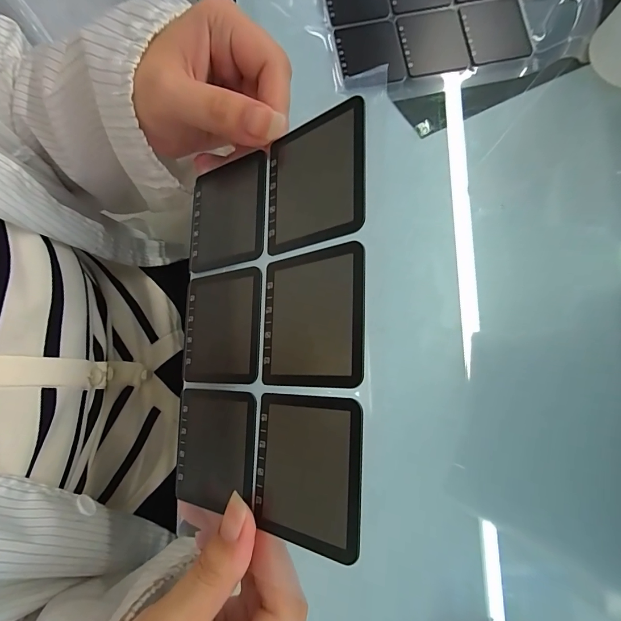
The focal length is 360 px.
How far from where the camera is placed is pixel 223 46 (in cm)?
18.4

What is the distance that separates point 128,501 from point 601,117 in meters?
0.55

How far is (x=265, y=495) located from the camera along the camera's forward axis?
0.14 m

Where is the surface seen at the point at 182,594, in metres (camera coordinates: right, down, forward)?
(-0.051, 0.112, 0.126)

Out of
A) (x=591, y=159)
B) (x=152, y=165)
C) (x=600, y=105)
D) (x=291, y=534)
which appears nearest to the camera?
(x=291, y=534)

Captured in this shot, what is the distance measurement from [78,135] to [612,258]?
1.624 ft

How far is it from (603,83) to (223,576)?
17.73 inches

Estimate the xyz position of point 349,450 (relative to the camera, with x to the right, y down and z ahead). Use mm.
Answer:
(13, 51, 126)

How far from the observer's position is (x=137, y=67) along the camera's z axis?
0.18 meters

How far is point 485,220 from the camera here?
566mm

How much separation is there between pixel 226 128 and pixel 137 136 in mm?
55

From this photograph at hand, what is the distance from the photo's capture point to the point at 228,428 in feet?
0.53

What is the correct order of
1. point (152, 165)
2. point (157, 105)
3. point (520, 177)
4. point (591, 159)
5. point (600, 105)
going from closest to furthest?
1. point (157, 105)
2. point (152, 165)
3. point (600, 105)
4. point (591, 159)
5. point (520, 177)

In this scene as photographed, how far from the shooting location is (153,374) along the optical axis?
0.33m

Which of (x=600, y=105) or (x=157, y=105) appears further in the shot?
(x=600, y=105)

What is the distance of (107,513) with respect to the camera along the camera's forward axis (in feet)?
0.81

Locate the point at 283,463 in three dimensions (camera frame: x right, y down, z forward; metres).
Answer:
(-0.012, 0.064, 0.141)

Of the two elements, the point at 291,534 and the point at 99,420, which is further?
the point at 99,420

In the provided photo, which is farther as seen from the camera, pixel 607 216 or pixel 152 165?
pixel 607 216

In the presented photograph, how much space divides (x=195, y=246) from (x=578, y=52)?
34.5cm

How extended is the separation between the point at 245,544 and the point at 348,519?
0.04m

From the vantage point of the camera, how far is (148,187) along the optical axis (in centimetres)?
23.5

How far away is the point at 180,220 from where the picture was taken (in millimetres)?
527
